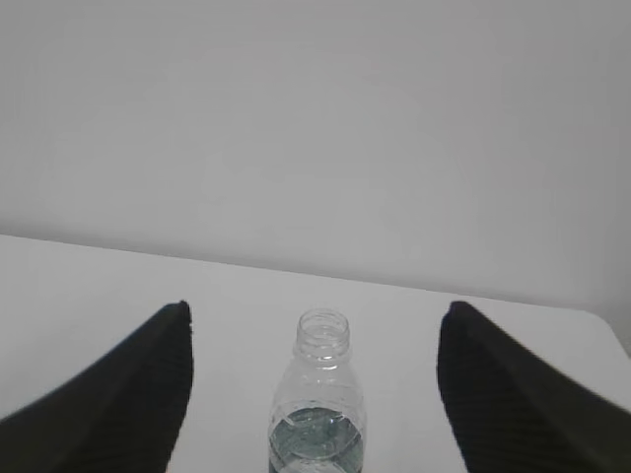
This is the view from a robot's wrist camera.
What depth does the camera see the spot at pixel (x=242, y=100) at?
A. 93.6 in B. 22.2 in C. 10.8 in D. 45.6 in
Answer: B. 22.2 in
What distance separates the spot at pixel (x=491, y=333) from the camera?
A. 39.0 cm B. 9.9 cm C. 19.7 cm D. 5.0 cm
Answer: B. 9.9 cm
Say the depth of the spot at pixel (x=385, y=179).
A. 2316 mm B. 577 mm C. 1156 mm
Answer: B. 577 mm
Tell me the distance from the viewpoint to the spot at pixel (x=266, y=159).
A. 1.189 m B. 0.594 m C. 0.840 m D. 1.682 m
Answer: B. 0.594 m
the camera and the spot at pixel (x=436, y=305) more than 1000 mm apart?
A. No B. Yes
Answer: A. No
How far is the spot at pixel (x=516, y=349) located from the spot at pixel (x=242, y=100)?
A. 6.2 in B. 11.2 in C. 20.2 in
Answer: C. 20.2 in
